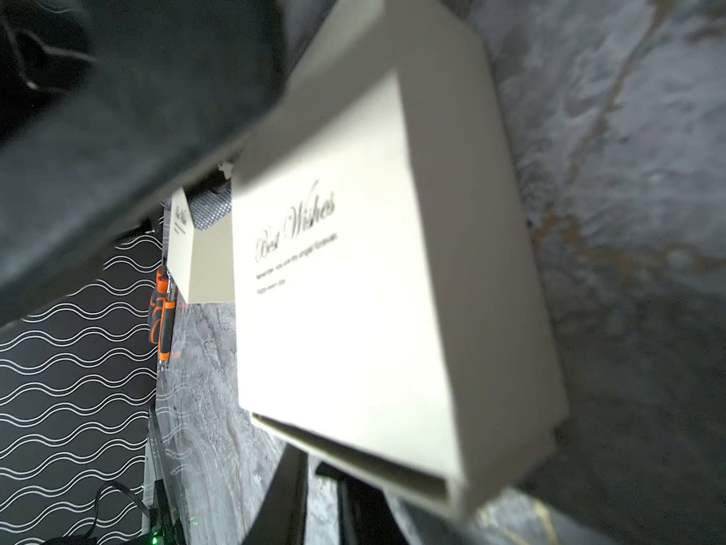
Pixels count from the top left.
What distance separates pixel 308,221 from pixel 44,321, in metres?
0.67 m
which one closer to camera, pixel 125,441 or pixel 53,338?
pixel 53,338
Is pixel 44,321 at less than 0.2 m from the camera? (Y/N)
N
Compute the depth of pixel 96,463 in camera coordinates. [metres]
0.52 m
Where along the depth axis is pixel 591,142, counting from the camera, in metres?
0.06 m
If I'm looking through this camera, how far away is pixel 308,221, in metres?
0.07 m
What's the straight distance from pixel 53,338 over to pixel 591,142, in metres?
0.72 m
